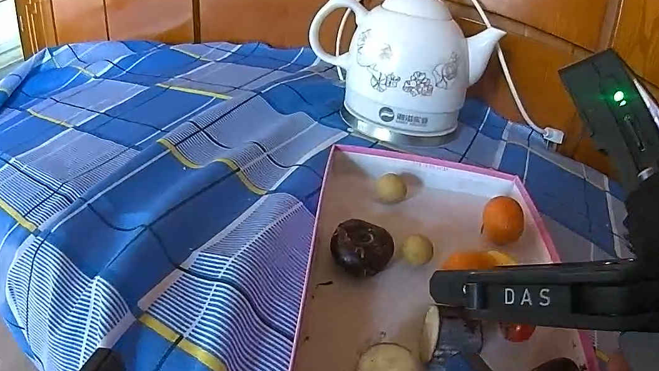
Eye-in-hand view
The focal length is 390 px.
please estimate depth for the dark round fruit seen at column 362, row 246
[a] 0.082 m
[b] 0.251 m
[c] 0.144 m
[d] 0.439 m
b
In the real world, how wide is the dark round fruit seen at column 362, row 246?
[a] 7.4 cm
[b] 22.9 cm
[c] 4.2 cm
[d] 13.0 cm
c
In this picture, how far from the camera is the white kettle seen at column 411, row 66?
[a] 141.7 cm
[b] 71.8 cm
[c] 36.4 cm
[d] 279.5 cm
c
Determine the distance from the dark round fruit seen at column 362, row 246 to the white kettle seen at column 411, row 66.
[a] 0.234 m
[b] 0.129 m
a
